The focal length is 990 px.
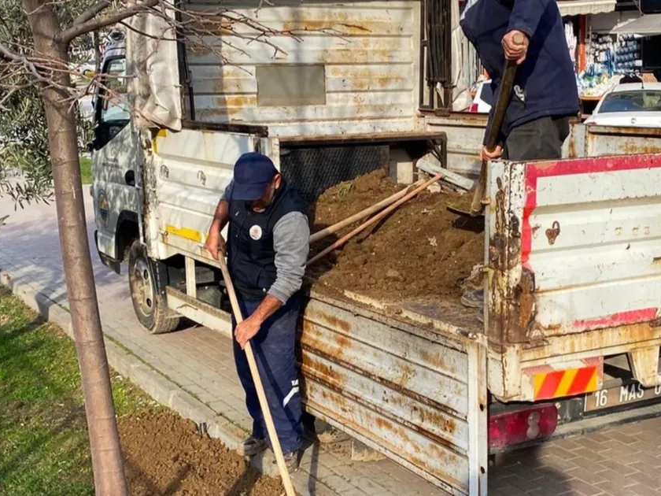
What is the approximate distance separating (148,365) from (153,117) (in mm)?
1890

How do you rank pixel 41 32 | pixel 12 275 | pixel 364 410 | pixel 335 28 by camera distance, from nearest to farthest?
pixel 41 32 < pixel 364 410 < pixel 335 28 < pixel 12 275

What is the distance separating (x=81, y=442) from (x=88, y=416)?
6.01 feet

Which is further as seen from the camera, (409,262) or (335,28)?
(335,28)

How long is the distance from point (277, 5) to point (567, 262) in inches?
173

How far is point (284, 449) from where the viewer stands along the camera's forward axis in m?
5.36

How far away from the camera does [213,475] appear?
5393 millimetres

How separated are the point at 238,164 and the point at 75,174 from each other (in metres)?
1.29

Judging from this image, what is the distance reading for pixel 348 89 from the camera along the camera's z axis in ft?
26.6

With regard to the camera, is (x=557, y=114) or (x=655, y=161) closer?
(x=655, y=161)

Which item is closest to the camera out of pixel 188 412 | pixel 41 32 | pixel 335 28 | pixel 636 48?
pixel 41 32

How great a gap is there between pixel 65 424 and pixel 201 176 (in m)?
1.77

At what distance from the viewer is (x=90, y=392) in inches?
165

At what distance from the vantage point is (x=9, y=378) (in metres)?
7.25

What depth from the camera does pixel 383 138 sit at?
758 cm

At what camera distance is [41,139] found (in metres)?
5.20

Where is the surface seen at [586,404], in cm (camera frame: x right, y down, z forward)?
(113, 69, 433)

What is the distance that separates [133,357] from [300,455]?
238cm

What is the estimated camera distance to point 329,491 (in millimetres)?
5135

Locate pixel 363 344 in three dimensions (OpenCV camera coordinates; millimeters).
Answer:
(157, 463, 4756)

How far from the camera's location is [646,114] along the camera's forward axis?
16.4m

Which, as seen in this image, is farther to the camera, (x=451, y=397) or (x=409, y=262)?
(x=409, y=262)

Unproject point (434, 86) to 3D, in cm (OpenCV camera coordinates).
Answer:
(86, -133, 815)
